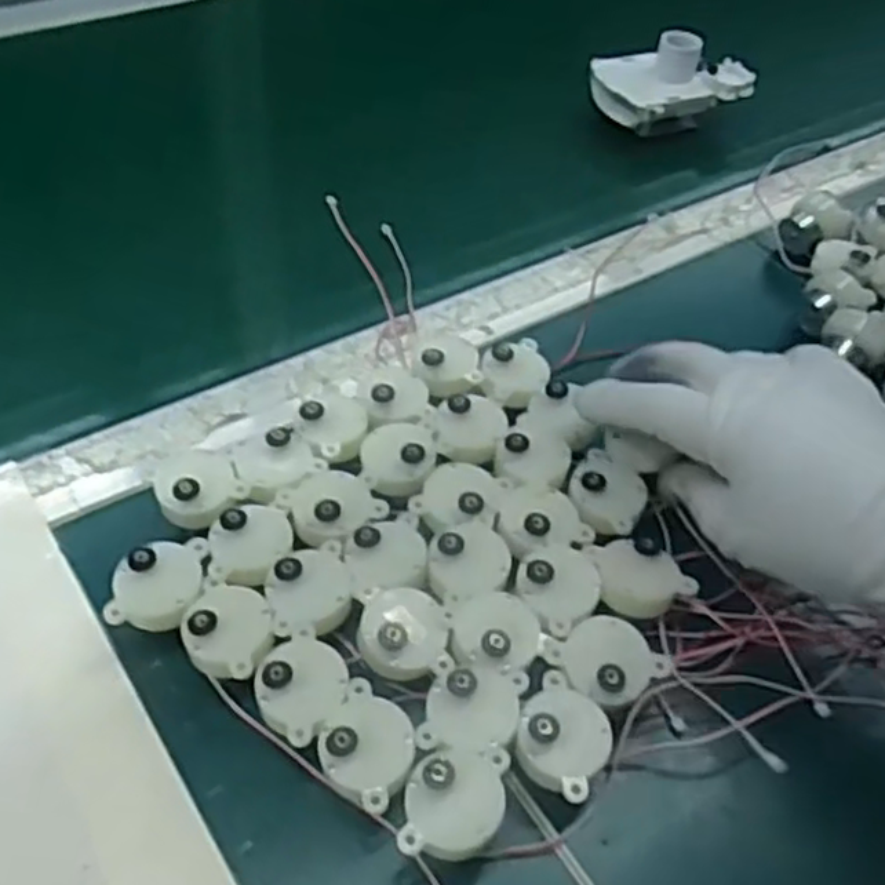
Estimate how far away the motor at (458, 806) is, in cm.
31.2
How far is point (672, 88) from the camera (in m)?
0.60
